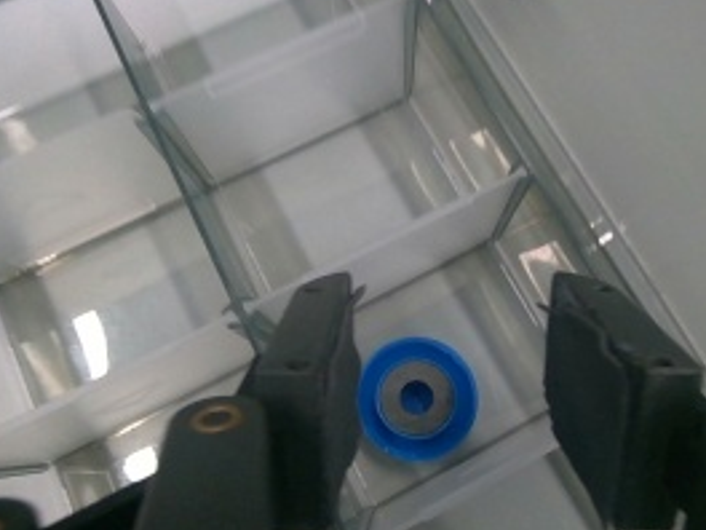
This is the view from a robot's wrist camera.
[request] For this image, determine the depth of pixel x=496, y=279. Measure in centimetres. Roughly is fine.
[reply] about 15 centimetres
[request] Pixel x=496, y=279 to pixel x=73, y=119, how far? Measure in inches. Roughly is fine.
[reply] about 5 inches
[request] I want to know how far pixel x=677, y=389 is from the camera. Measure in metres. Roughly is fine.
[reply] about 0.06 metres
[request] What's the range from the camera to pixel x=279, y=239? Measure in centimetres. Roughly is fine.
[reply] about 16 centimetres
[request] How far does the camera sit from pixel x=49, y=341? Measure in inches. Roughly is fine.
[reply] about 6 inches
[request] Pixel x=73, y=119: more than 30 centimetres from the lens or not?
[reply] no
